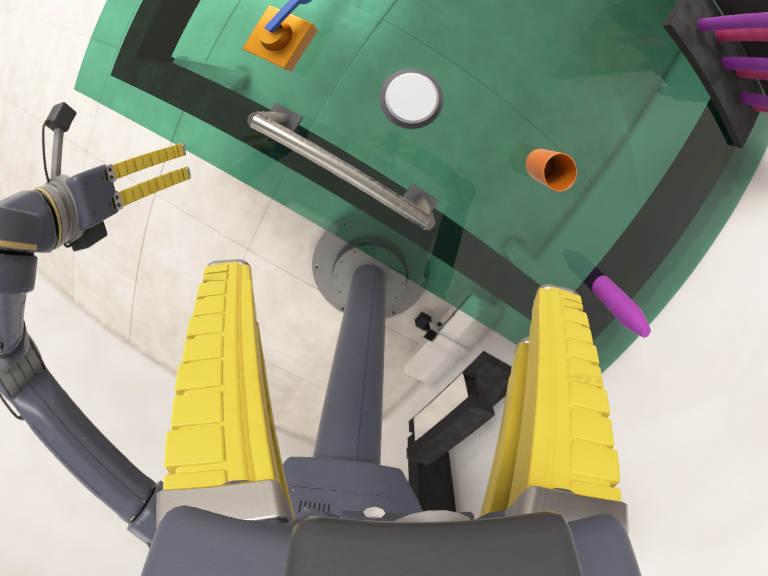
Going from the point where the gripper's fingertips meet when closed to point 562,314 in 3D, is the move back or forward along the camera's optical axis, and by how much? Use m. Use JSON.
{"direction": "back", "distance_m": 0.033}

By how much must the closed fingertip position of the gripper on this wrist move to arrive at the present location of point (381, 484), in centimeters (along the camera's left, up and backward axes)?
(0.9, -33.8, -37.5)

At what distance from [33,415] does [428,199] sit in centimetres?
77.5

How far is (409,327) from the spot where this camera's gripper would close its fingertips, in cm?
157.2

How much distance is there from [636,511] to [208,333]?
3.125 feet

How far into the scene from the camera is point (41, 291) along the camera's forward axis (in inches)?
60.21

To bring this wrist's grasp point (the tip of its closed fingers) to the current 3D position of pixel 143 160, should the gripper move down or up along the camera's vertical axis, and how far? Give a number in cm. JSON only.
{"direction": "up", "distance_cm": 14.8}

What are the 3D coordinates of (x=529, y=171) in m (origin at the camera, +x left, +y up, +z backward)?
(-0.273, 0.219, -0.559)

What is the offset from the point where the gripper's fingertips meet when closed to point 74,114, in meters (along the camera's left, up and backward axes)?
(0.306, 0.180, -0.045)

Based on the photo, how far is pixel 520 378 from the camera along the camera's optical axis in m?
0.13

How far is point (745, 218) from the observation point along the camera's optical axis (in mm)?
531

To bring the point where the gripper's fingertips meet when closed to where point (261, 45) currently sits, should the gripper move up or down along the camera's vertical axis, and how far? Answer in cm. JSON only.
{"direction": "up", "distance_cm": 40.8}

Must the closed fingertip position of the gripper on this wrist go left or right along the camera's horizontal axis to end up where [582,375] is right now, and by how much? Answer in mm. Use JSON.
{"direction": "right", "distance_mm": 54}

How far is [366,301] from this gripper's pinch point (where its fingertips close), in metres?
0.97

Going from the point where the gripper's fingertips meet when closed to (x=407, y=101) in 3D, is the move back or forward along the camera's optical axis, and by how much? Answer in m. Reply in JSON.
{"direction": "forward", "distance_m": 0.347}

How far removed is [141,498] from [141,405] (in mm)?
1751

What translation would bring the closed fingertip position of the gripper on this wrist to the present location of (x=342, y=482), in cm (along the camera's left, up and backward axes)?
(7.7, -32.9, -36.5)

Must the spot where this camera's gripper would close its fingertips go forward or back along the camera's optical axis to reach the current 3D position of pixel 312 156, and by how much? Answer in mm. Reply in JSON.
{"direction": "forward", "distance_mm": 289}

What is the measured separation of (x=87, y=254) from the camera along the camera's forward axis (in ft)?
5.01

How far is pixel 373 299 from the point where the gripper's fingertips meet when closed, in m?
1.00
